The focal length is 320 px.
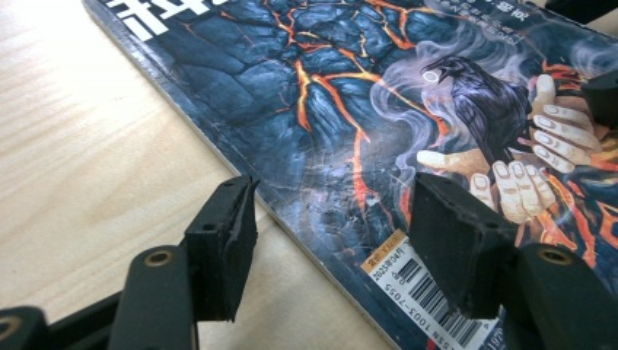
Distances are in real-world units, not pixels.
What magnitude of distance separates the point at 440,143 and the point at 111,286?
5.07 inches

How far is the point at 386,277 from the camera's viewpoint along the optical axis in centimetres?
10.0

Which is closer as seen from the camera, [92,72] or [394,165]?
[394,165]

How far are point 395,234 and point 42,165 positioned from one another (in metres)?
0.140

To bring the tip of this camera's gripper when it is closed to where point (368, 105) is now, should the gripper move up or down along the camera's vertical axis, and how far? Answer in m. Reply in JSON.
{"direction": "up", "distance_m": 0.036}

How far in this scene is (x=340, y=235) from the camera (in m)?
0.106

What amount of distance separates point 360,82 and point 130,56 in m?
0.112

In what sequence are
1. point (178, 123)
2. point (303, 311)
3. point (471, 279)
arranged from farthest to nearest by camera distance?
point (178, 123)
point (303, 311)
point (471, 279)

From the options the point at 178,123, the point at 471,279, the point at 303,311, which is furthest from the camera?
the point at 178,123

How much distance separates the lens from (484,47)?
0.155 m

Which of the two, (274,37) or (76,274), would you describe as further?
(274,37)

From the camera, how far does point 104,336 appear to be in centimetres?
5.9

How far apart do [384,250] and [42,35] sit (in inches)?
8.03

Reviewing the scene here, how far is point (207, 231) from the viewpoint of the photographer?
0.066 m

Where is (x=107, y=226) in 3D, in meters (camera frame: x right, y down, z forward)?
(-0.074, 0.019, 0.114)

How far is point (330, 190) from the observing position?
11.3cm

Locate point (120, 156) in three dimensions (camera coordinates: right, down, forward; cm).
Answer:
(-7.8, -0.8, 13.0)

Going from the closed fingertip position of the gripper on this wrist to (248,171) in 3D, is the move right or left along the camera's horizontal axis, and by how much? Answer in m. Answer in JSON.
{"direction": "left", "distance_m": 0.032}

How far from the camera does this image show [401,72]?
144 mm

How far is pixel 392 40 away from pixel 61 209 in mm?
161

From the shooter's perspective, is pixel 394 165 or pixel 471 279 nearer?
pixel 471 279

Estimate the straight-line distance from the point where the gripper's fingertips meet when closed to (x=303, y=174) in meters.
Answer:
0.014

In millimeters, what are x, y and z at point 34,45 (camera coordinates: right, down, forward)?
(-143, -67, 163)

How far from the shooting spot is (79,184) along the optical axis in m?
0.123

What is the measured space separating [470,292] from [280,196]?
2.60 inches

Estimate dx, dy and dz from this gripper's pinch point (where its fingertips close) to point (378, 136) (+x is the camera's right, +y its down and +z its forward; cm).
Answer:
(1.8, -2.3, 1.1)

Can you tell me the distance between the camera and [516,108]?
134mm
